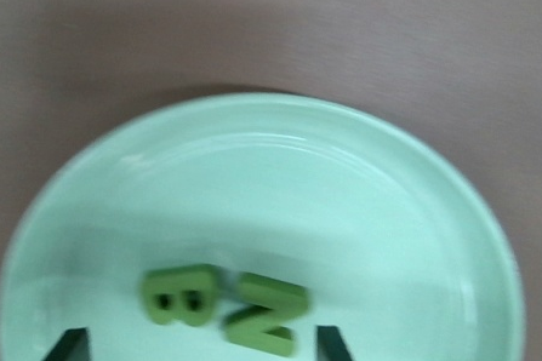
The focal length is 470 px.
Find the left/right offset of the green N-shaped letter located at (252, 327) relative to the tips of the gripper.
right by 0.7 inches

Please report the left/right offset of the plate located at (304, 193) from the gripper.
right by 1.5 inches

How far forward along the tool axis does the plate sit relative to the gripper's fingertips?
roughly 1.0 inches

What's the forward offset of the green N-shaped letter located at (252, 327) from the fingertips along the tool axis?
roughly 1.0 inches

